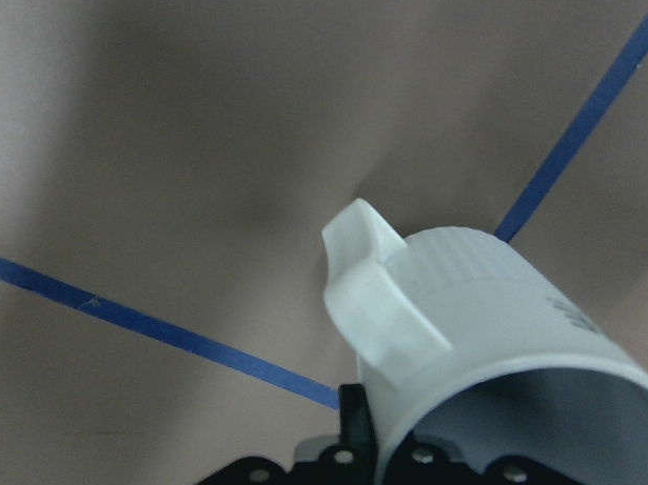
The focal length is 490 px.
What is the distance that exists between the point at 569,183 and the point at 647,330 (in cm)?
10.1

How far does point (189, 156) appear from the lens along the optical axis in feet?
0.69

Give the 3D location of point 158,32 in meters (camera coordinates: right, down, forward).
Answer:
(-0.065, -0.083, 0.192)

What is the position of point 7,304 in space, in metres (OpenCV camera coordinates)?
(-0.144, 0.028, 0.224)

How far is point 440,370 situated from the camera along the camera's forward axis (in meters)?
0.14

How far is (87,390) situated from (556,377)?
214 millimetres

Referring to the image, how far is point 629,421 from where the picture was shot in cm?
17.0

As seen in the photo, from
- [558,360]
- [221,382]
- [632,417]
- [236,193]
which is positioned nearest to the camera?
[558,360]

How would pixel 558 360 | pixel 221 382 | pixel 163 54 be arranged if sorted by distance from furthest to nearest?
1. pixel 221 382
2. pixel 163 54
3. pixel 558 360

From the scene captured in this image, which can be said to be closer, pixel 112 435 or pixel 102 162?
pixel 102 162

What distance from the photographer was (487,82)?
0.21m

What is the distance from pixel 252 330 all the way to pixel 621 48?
0.686ft

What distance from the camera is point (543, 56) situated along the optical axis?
0.21 metres

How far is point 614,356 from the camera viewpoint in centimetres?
15.3

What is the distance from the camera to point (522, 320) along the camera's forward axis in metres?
0.15

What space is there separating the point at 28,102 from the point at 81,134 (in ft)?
0.07

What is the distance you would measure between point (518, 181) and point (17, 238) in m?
0.23

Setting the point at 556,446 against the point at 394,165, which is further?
the point at 394,165

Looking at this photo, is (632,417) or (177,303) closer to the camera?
(632,417)

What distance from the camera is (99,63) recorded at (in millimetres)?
194

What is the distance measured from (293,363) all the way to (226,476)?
0.468 ft

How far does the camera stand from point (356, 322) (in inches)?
5.76

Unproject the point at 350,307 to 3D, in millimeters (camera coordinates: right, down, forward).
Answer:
(8, 20, 147)
